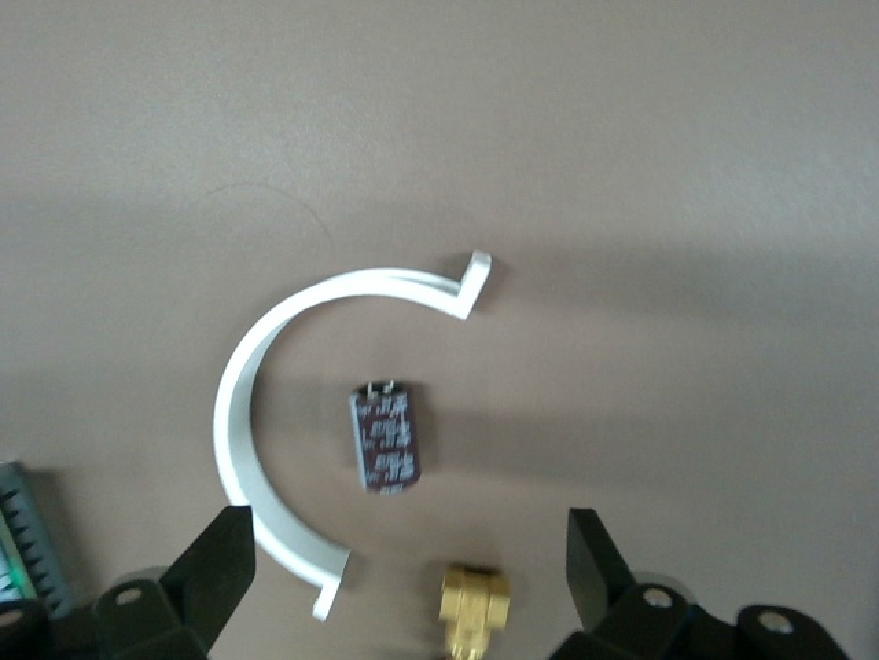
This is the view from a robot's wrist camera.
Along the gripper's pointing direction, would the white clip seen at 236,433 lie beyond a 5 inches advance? No.
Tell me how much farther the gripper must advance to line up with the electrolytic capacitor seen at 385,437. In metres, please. 0.080 metres.
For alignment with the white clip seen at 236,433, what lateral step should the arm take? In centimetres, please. Left: 9.2 centimetres.
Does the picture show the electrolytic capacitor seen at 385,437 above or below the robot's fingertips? Above.
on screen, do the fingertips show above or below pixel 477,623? Above.
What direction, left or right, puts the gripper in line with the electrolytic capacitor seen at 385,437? Left.
